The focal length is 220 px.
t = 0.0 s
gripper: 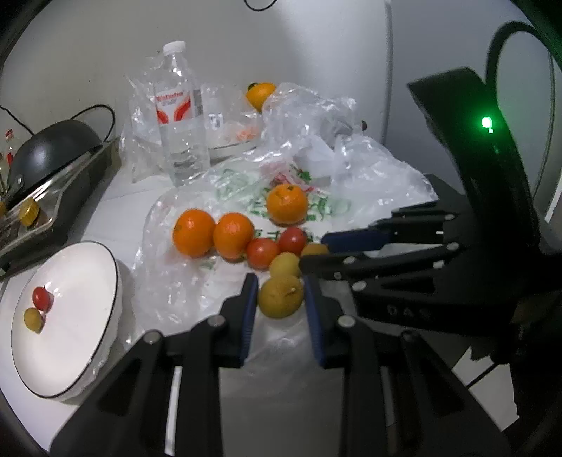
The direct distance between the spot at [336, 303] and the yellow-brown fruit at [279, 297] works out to 2.9 cm.
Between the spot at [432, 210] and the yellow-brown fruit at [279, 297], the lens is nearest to the yellow-brown fruit at [279, 297].
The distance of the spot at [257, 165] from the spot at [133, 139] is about 26.3 cm.
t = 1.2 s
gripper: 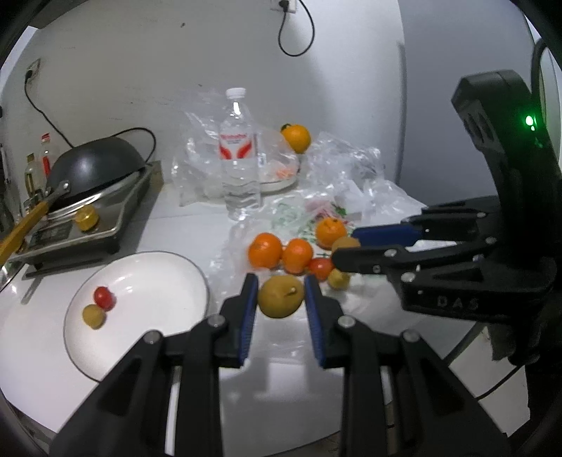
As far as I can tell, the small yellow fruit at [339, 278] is 22.0 cm from the camera.
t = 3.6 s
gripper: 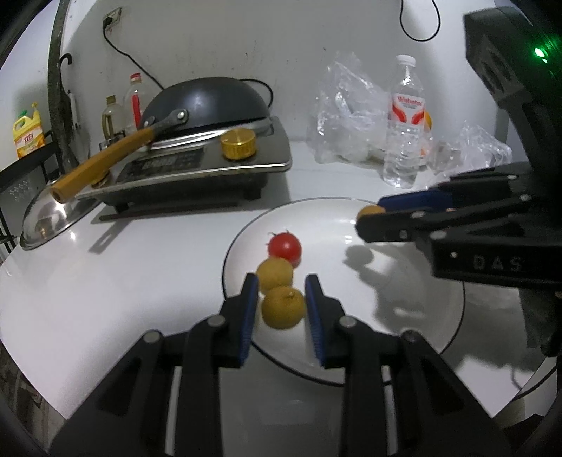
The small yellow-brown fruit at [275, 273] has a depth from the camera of 13.6 cm.
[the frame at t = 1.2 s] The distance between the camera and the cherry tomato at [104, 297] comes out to 16.9 cm.
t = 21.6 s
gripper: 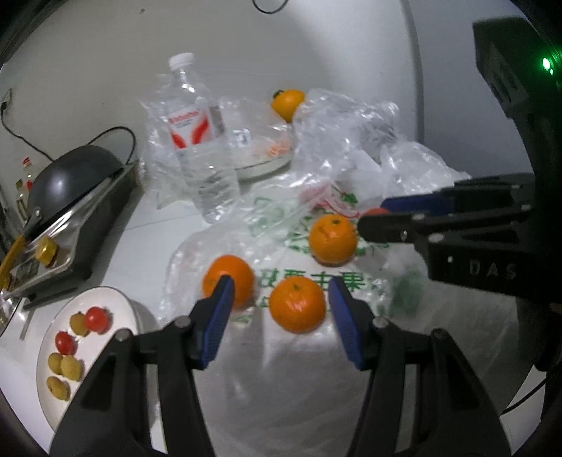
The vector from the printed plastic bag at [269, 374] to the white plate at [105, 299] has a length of 17.8 cm.
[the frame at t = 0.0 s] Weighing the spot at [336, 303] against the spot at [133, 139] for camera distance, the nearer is the spot at [336, 303].
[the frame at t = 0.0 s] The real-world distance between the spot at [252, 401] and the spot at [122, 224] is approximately 27.5 cm.
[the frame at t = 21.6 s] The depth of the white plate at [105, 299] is 15.8 cm.
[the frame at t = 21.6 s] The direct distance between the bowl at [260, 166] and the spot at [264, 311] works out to 25.0 cm.
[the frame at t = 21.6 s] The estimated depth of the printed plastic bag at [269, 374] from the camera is 11.8 cm.
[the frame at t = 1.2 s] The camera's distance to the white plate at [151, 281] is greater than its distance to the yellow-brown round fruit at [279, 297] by 11.6 cm.
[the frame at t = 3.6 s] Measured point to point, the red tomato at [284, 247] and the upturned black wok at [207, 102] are 30.2 cm apart.
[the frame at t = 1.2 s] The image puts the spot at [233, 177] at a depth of 33.9 cm.
